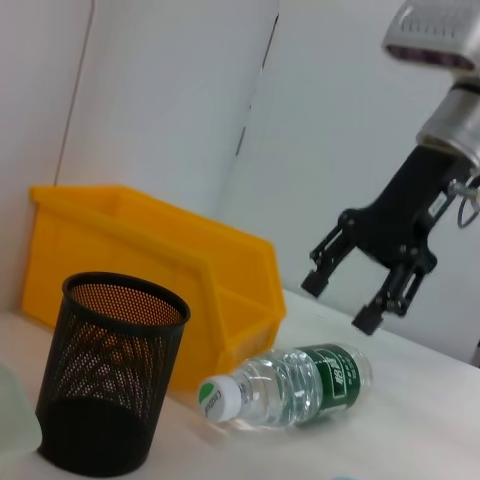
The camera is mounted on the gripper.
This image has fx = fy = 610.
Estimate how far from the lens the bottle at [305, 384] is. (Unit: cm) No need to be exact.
48 centimetres
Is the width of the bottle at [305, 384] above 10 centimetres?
No
